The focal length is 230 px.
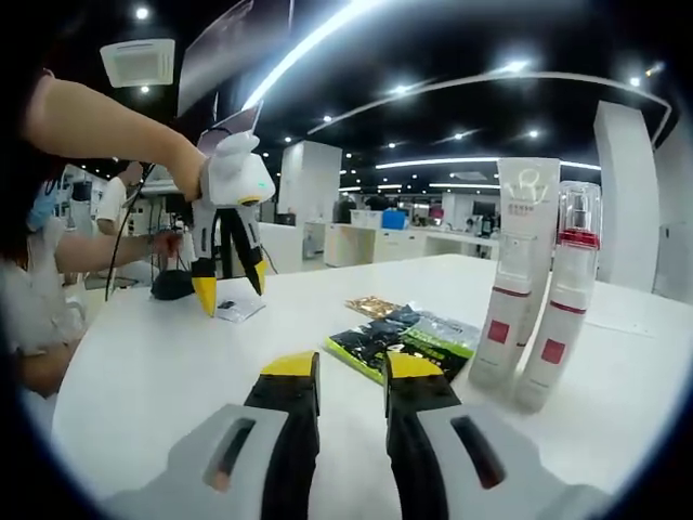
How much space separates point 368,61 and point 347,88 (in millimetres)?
723

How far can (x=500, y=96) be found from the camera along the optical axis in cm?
204.6

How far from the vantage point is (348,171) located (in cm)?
557.1

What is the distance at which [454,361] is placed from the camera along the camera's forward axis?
0.573ft

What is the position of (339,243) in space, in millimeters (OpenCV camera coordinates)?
(-183, -178, 3645)

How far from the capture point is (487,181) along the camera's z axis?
452.9 centimetres

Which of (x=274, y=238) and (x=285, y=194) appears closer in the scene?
(x=274, y=238)

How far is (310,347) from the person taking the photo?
0.211m

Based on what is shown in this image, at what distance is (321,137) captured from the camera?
4.620 m

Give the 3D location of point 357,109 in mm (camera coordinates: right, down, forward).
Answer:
(114, -2385, 3248)

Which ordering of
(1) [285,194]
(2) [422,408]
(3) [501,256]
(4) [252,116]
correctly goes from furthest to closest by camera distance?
(1) [285,194]
(4) [252,116]
(3) [501,256]
(2) [422,408]

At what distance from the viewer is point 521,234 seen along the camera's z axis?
0.415 ft

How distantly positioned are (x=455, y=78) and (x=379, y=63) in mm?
948

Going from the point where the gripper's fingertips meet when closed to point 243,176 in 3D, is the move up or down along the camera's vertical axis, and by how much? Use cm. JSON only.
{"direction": "up", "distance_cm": 13.2}

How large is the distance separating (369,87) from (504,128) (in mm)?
2317

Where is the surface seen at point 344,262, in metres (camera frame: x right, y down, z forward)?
(-0.099, 0.135, 3.709)

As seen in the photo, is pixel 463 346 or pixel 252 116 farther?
pixel 252 116

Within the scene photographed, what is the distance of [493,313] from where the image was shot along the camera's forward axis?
0.437 ft

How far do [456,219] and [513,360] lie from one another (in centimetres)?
550.0

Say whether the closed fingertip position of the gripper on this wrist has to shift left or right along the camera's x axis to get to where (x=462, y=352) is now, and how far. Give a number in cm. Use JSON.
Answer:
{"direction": "right", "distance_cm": 9.6}

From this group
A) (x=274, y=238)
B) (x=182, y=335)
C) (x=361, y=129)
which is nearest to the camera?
(x=182, y=335)

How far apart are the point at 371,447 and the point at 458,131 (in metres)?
4.539

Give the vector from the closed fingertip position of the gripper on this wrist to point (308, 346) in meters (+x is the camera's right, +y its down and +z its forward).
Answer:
(-0.054, 0.036, 0.084)

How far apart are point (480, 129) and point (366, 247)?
2.959 m

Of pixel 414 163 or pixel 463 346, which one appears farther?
pixel 414 163

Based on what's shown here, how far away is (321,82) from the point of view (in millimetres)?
2579

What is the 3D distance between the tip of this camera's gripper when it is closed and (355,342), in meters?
0.085
